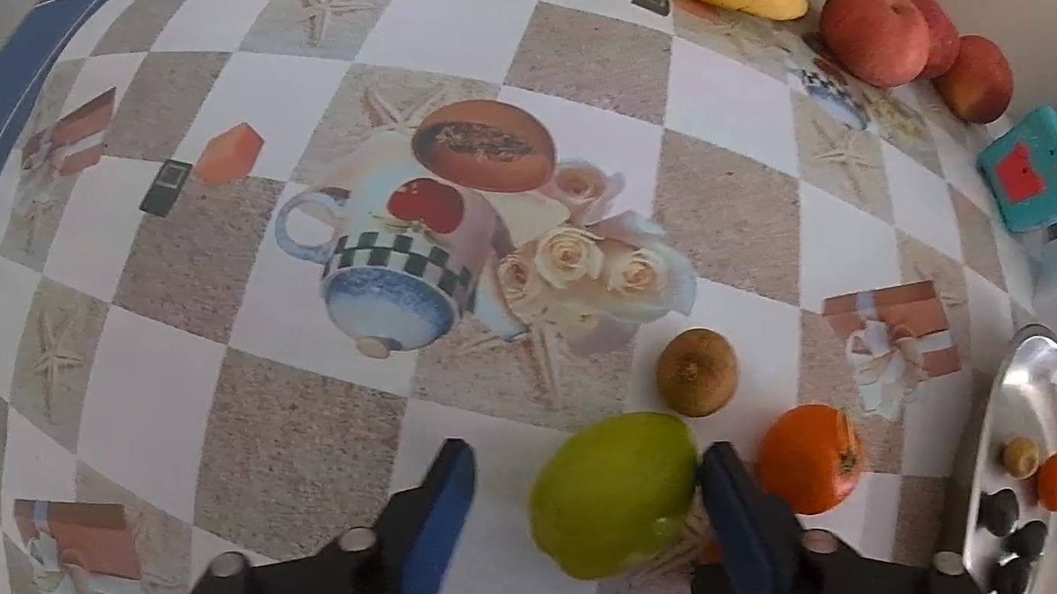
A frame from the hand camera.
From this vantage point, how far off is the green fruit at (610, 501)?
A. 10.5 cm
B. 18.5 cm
A. 10.5 cm

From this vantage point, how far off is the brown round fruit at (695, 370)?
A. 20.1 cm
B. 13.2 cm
B. 13.2 cm

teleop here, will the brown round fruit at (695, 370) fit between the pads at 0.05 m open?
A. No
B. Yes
B. Yes

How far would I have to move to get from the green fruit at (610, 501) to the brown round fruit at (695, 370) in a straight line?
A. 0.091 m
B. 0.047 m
B. 0.047 m

